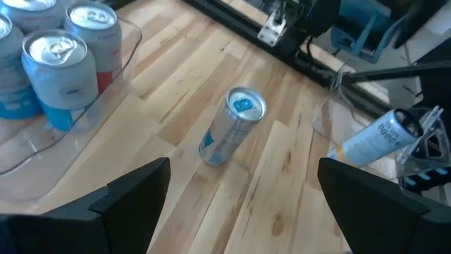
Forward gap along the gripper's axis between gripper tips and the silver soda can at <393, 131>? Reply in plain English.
In the pointing direction, the distance still to close between the jaws and the silver soda can at <393, 131> is 22.7 centimetres.

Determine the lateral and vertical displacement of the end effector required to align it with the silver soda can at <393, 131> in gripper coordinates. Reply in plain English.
To center the silver soda can at <393, 131> on the tool axis, the gripper moves 24.3 centimetres to the right and 6.6 centimetres down.

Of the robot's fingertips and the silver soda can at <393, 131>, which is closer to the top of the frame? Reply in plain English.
The silver soda can at <393, 131> is nearer the top of the frame than the robot's fingertips.

